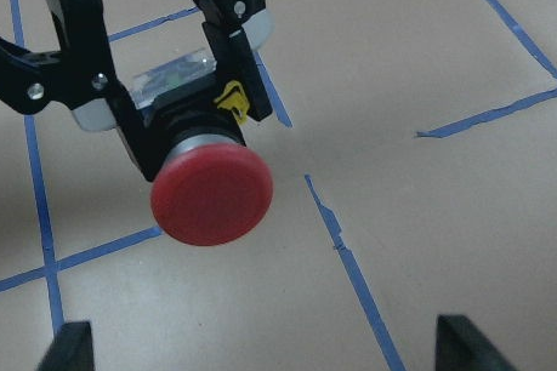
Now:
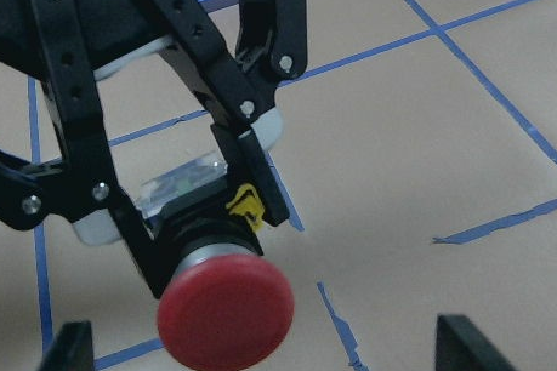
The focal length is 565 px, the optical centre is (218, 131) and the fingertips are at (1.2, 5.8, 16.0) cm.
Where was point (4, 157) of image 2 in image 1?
[6, 44]
